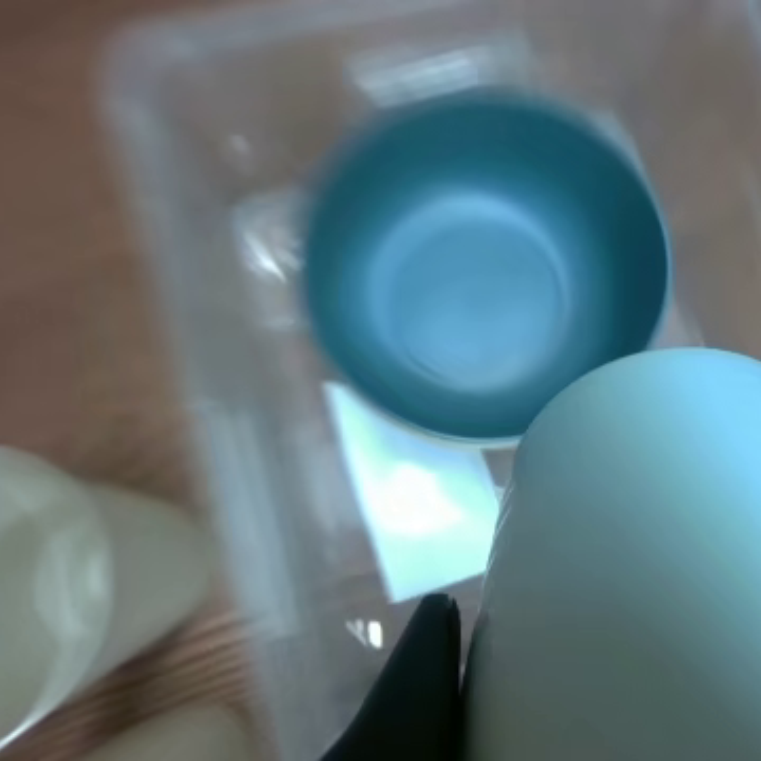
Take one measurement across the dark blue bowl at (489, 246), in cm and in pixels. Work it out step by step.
Physical size ≈ 16.5 cm
Opposite edges: (333, 358), (622, 155)
Apparent size = √((622 − 333)² + (358 − 155)²) = 353 px
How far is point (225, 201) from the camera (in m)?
0.382
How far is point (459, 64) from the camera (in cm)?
33.0
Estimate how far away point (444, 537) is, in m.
0.374
